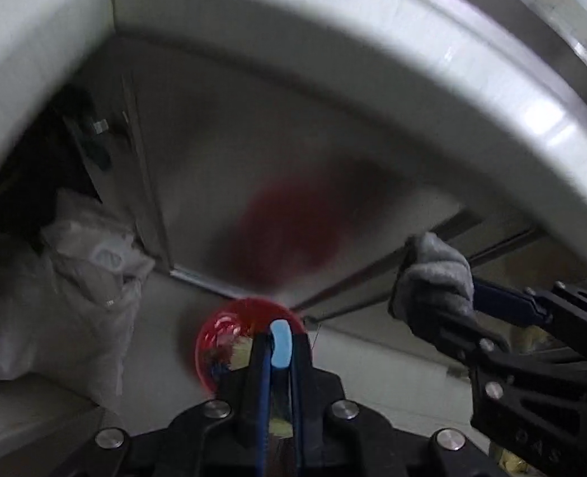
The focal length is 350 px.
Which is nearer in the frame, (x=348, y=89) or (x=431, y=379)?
(x=348, y=89)

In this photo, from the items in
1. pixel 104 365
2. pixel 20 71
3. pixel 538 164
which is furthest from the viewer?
pixel 104 365

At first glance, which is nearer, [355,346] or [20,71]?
[20,71]

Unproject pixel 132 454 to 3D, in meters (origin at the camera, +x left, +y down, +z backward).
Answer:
(0.035, 0.048, -0.059)

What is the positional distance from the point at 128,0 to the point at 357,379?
0.866m

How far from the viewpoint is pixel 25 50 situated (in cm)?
9.4

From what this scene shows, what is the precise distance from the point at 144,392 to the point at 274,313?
0.351 metres

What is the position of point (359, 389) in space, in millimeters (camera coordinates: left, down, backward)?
(-171, 379, -799)

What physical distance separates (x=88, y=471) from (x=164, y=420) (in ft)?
2.429

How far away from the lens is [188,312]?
74.9 cm

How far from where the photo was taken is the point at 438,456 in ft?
0.189

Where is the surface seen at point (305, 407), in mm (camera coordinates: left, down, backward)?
(-3, 42, -78)

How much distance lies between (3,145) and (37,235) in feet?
1.353

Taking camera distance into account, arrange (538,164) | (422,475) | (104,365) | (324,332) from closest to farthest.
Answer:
(422,475) → (538,164) → (104,365) → (324,332)

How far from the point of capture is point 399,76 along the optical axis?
0.135m

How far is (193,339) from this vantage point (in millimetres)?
732

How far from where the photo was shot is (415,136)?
0.540ft

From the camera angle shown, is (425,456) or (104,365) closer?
(425,456)

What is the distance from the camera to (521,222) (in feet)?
0.641

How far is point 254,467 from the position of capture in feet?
0.198

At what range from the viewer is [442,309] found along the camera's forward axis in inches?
5.52

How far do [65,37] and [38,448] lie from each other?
0.477 metres

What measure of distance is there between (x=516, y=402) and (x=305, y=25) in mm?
169
